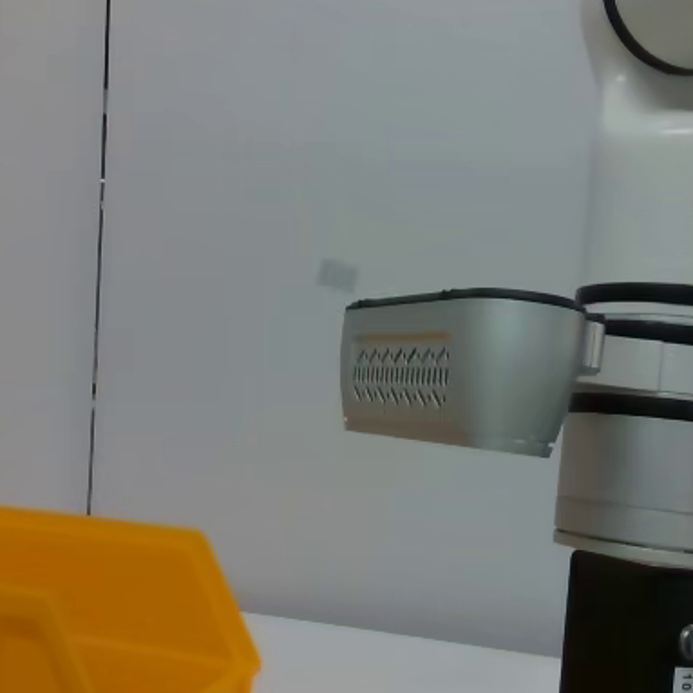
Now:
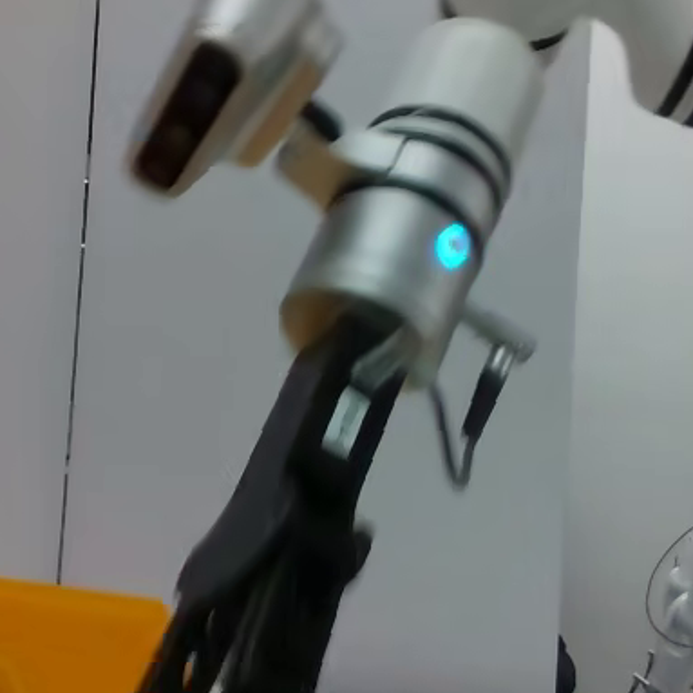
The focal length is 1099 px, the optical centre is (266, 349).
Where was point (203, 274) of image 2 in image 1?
[228, 196]
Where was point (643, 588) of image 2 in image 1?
hidden
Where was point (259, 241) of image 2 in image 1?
[285, 161]
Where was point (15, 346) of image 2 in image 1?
[37, 275]
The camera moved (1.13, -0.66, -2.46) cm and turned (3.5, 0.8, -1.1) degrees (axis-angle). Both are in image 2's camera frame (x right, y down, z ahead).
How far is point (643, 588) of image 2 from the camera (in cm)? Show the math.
Match in image 1: hidden, so can't triangulate
Depth by eye: about 231.0 cm
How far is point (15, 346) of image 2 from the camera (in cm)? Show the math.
Match in image 1: (37, 275)
Lens distortion: small
Without the rotation = (37, 275) rotated by (-3.5, -0.8, 1.1) degrees = (22, 338)
Shift in y = 338 - 346 = -8 px, too small to triangulate
Depth by eye: about 82.0 cm
